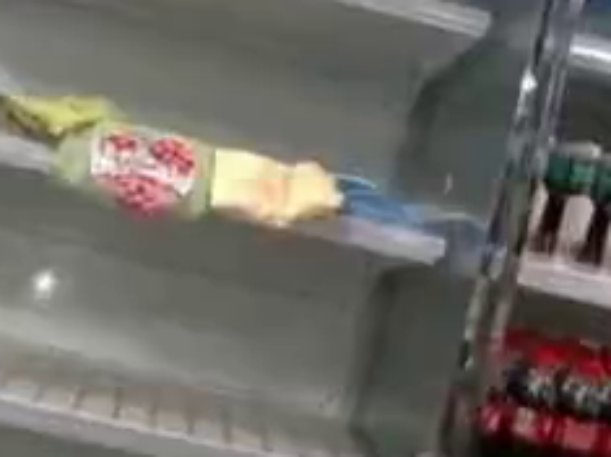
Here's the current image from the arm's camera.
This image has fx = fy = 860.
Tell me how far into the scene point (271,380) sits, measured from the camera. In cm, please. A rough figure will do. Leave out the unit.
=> 160
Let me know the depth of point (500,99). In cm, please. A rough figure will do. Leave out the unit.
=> 126
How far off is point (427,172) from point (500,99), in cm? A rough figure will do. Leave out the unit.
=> 27
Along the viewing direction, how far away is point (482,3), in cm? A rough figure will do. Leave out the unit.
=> 143
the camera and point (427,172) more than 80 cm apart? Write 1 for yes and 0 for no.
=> 1
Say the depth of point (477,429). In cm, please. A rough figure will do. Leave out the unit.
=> 118
